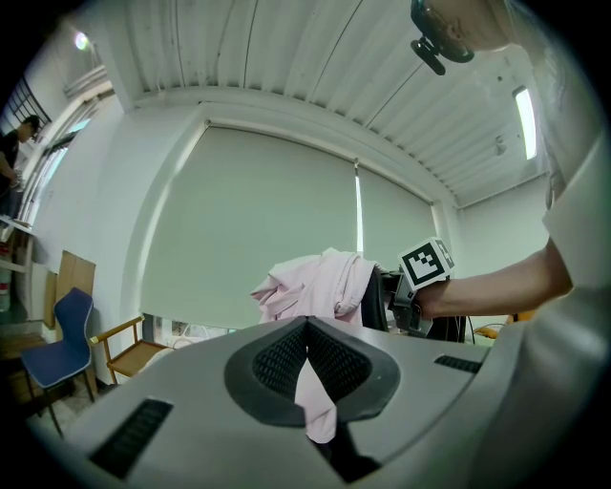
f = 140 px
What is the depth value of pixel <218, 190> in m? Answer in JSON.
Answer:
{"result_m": 1.05}
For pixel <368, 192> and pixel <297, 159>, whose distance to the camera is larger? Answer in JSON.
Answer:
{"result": "pixel <368, 192>"}
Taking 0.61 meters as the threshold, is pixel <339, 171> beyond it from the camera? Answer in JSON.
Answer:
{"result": true}
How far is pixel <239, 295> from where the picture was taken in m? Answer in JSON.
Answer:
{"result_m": 0.95}
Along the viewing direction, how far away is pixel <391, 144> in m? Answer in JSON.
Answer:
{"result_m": 1.56}
